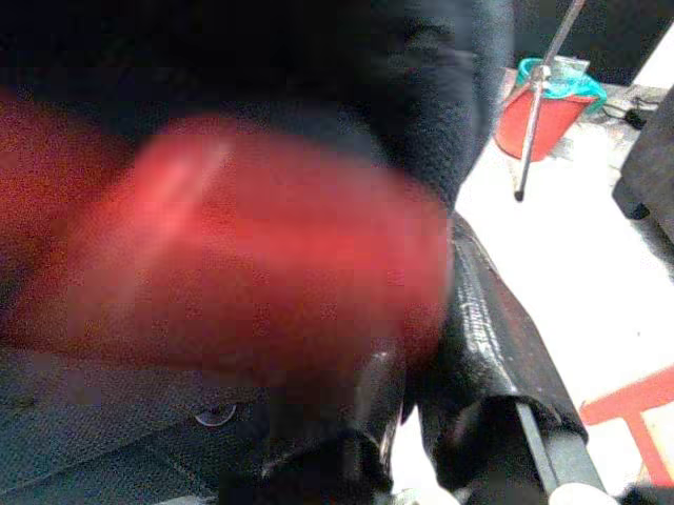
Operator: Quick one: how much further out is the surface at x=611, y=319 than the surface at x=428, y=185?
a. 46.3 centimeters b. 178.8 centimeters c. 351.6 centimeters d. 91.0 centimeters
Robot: d.
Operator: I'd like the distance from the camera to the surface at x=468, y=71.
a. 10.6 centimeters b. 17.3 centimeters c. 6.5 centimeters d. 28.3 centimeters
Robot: c.
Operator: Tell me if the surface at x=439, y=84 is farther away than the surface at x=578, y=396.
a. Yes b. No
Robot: b.
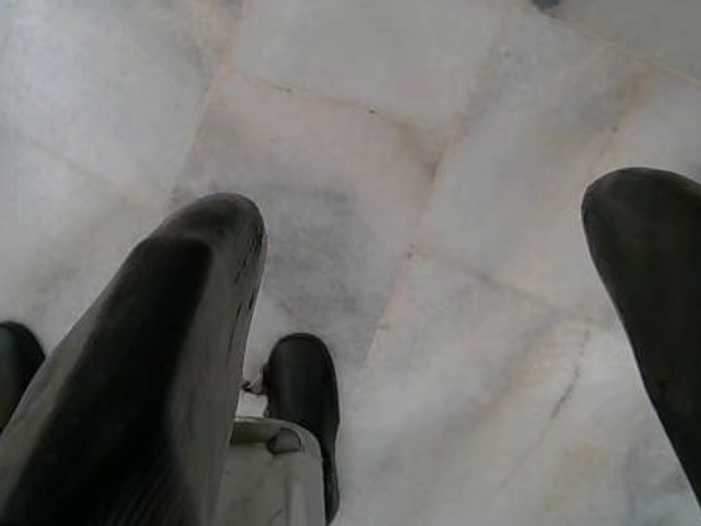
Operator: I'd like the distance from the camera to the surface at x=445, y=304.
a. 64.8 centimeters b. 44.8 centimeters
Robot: a.
